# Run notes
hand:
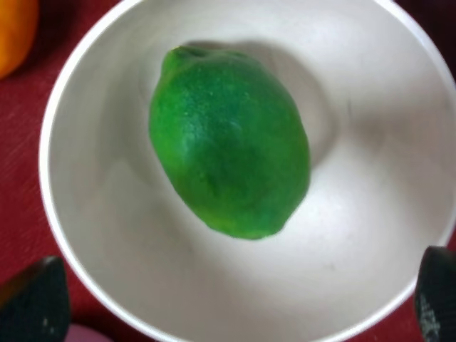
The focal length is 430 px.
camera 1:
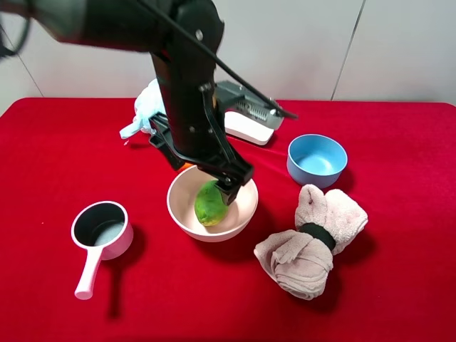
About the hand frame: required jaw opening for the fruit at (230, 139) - 6.1cm
